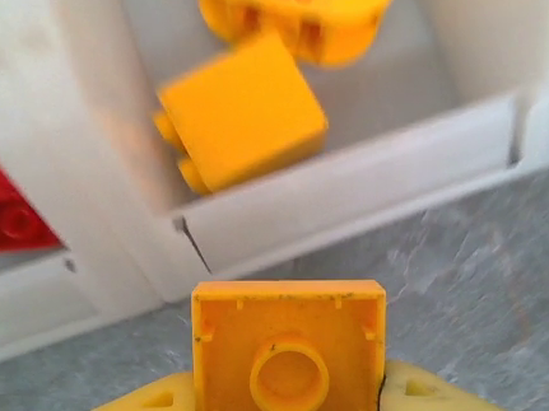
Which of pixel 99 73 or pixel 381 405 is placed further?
pixel 99 73

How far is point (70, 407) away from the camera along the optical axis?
0.167 metres

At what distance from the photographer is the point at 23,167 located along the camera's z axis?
9.8cm

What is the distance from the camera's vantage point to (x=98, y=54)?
0.386 feet

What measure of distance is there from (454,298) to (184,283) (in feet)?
0.297

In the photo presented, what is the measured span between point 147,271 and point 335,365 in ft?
0.212

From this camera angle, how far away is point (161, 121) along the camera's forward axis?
0.142 m

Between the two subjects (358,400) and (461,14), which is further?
(461,14)

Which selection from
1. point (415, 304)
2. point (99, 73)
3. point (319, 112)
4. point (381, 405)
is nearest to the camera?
point (381, 405)

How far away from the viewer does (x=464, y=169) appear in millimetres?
134

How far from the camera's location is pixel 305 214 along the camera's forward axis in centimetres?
13.2

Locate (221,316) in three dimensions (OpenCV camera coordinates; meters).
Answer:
(-0.008, 0.018, 0.080)

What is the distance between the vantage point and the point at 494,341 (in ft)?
0.537

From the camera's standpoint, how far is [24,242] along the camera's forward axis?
0.152 meters

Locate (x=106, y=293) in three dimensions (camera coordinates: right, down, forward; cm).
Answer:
(-4.4, 2.3, 13.1)

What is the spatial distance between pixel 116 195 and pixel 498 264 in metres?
0.126

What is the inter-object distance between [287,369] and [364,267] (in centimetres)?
9.3
